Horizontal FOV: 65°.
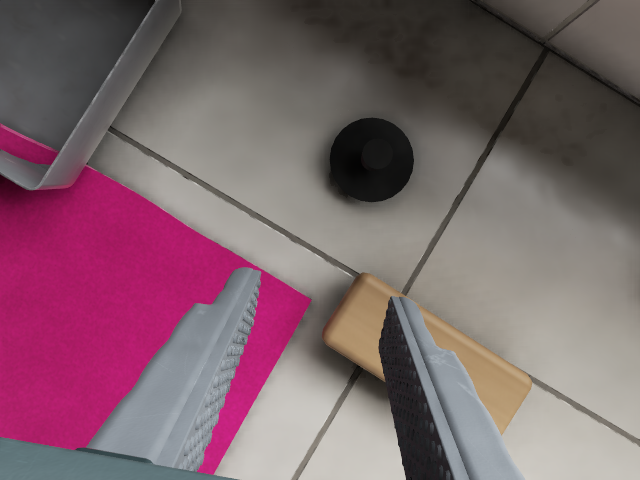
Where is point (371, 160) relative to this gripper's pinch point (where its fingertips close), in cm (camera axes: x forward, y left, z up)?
(12.2, -3.3, 8.1)

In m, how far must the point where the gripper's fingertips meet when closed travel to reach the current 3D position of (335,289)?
0.162

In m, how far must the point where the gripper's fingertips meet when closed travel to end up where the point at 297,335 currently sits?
0.167

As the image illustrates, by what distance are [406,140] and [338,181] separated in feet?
0.185

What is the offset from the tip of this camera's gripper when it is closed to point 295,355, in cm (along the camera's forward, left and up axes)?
(16.0, 1.8, -5.6)

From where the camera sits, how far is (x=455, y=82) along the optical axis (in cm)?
37.1

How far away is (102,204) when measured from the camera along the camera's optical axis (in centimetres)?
35.6

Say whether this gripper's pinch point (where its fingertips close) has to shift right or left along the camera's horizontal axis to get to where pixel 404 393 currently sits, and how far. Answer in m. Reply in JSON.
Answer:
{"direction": "right", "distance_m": 0.025}

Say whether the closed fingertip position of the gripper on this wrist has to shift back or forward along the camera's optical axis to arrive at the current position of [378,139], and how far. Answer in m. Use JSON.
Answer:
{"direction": "forward", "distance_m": 0.122}

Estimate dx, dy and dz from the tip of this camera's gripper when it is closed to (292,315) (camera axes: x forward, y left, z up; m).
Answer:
(0.155, 0.020, -0.026)

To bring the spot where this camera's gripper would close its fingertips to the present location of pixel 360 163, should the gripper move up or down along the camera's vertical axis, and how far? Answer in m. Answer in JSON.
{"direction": "up", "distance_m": 0.082}

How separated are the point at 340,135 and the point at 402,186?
0.186 feet

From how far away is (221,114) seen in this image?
364mm

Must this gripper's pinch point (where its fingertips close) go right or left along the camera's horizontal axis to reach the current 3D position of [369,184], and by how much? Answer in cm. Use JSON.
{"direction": "right", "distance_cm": 3.5}

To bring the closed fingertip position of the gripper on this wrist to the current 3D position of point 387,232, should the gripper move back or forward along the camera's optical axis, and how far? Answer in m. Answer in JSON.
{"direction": "forward", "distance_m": 0.163}

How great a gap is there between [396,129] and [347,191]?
5.6 centimetres

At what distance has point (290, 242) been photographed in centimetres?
36.6

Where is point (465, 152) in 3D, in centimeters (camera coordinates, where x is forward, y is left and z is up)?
(37.2, -10.8, 6.5)

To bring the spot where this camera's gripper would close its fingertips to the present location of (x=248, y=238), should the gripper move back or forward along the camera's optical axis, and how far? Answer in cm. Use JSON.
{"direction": "forward", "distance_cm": 15.9}

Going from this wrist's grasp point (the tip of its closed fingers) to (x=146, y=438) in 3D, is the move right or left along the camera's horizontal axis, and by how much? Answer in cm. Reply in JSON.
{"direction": "left", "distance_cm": 3.2}
